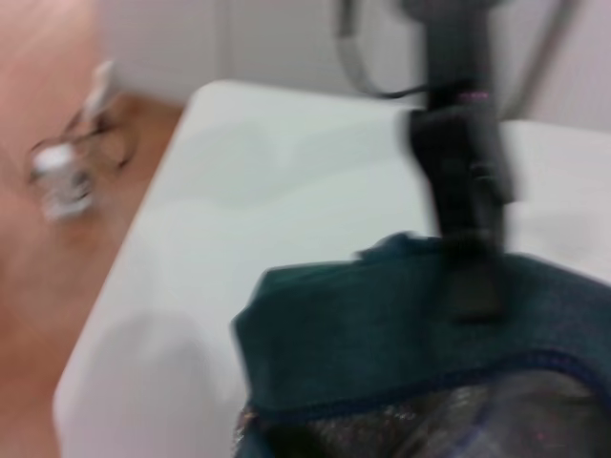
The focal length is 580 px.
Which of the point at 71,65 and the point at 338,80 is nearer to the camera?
the point at 338,80

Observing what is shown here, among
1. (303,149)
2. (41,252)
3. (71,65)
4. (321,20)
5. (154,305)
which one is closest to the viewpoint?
(154,305)

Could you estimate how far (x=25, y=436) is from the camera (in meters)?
1.303

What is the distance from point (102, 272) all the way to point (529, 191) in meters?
1.313

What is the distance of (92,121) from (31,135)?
0.650ft

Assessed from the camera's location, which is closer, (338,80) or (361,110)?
(361,110)

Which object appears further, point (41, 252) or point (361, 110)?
point (41, 252)

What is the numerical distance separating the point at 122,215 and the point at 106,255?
0.154 m

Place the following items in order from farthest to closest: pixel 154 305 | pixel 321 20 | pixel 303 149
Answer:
pixel 321 20
pixel 303 149
pixel 154 305

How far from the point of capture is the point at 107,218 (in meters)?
1.738

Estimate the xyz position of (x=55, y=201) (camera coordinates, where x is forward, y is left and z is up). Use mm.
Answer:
(1738, 764, 89)

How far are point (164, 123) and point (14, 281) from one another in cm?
73.4

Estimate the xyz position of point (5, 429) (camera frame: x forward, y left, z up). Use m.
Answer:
(1.310, 0.690, -0.446)

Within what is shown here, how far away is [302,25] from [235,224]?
101.9cm

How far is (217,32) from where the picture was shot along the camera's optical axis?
1.537 metres

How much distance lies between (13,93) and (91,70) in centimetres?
28.0

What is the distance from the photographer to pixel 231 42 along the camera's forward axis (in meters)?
1.540

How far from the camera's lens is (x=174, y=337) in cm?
42.8

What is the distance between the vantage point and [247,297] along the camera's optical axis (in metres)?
0.454

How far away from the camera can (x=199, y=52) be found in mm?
1626

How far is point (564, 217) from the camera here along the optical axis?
1.845 feet

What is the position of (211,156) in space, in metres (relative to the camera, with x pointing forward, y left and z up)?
(0.556, 0.097, 0.072)

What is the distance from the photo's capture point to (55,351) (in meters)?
1.444
